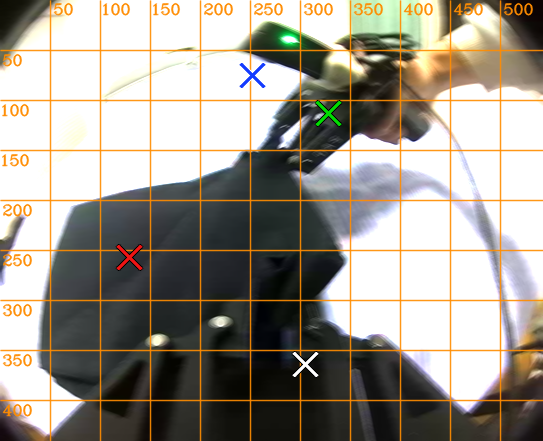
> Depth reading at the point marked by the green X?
The z-distance from the camera to the point marked by the green X is 13.1 cm.
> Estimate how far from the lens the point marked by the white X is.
From the viewpoint of this photo, the point marked by the white X is 6.2 cm away.
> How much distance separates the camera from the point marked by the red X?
The z-distance from the camera to the point marked by the red X is 15.7 cm.
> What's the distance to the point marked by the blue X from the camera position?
Looking through the camera, the point marked by the blue X is about 102.0 cm away.
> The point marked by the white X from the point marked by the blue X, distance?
The vector from the point marked by the white X to the point marked by the blue X has a length of 138.2 cm.
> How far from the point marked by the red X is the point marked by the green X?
The segment joining the point marked by the green X and the point marked by the red X has a length of 20.2 cm.
